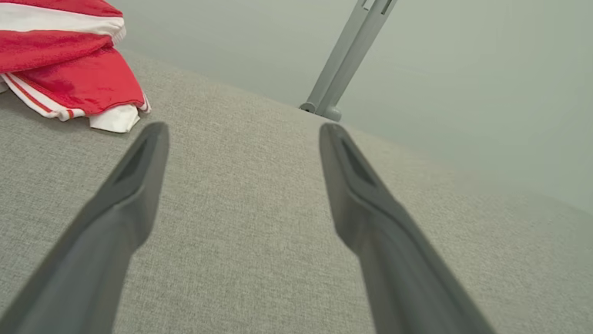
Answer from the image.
Checking: how far is the spot at pixel (349,102) from my camera right now, in meters? Return JSON.
=> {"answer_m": 0.75}
Is the spot at pixel (557,81) set back farther from the camera than the spot at pixel (206,52)? Return JSON.
=> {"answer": true}
What's the length of the vector from the spot at pixel (219,59) to the spot at pixel (206,52), in meters? Return JSON.
=> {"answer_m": 0.03}
Is the gap between the camera and the spot at pixel (219,59) smaller than 1.5 meters? Return JSON.
=> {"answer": true}
